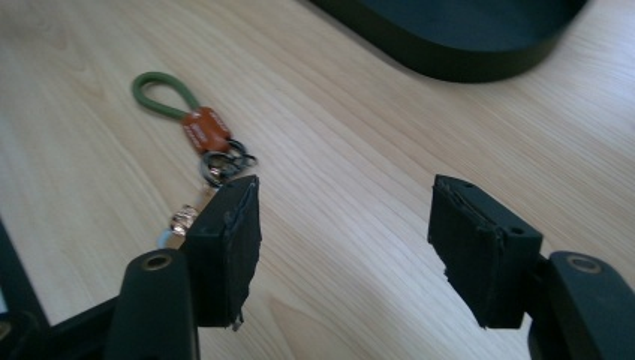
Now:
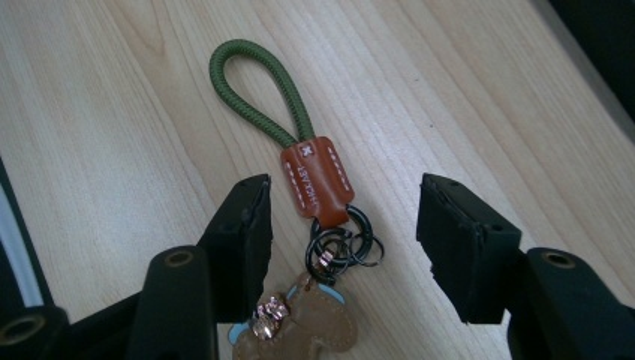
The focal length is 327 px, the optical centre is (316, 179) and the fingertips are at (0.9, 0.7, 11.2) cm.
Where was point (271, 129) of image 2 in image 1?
[175, 113]
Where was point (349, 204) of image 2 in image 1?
[229, 139]
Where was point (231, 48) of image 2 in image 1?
[145, 77]
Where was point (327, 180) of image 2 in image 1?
[210, 127]
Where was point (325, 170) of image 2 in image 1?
[209, 122]
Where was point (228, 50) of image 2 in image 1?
[144, 78]
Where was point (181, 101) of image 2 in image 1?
[116, 116]
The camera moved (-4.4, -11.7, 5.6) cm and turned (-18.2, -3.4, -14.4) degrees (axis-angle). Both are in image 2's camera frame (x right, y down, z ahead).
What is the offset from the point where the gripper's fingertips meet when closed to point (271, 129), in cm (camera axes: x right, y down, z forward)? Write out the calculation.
In image 1: (175, 113)
Lens distortion: small
Without the rotation = (175, 113) rotated by (18.2, 3.4, 14.4) degrees = (216, -39)
Parallax in y = -39 − 129 = -168 px
Pixels from centre = -39 − 179 = -218 px
Depth = (focal length × move down − pixels from centre × move ahead) ÷ parallax = (327 × (-11.7) − (-218) × 5.6) ÷ (-168) = (-3825.9 − (-1220.8)) ÷ (-168) = -2605.1 ÷ (-168) = 15.5 cm
Right of the camera = (x − centre x) × depth ÷ focal length = (271 − 316) × 15.5 ÷ 327 = -2.1 cm
Down from the camera = (y − centre y) × depth ÷ focal length = (129 − 179) × 15.5 ÷ 327 = -2.4 cm
From the fingertips = (right, down, depth) − fingertips = (-2.1, -2.4, 15.5) − (0.9, 0.7, 11.2) = (-3.0, -3.1, 4.3) cm
Between the fingers? no
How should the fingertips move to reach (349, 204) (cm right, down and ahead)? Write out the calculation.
In image 1: (229, 139)
Lens distortion: small
Without the rotation = (229, 139) rotated by (18.2, 3.4, 14.4) degrees = (269, 7)
Parallax in y = 7 − 204 = -197 px
Pixels from centre = 7 − 179 = -172 px
Depth = (focal length × move down − pixels from centre × move ahead) ÷ parallax = (327 × (-11.7) − (-172) × 5.6) ÷ (-197) = (-3825.9 − (-963.2)) ÷ (-197) = -2862.7 ÷ (-197) = 14.5 cm
Right of the camera = (x − centre x) × depth ÷ focal length = (349 − 316) × 14.5 ÷ 327 = 1.5 cm
Down from the camera = (y − centre y) × depth ÷ focal length = (204 − 179) × 14.5 ÷ 327 = 1.1 cm
From the fingertips = (right, down, depth) − fingertips = (1.5, 1.1, 14.5) − (0.9, 0.7, 11.2) = (0.6, 0.4, 3.3) cm
Between the fingers? no
